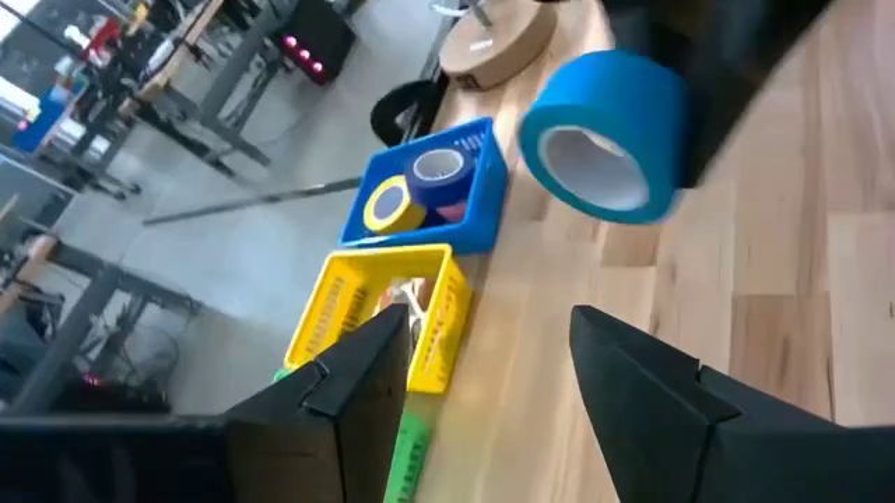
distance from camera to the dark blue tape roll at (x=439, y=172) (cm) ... 40
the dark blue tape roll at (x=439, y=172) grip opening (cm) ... 6
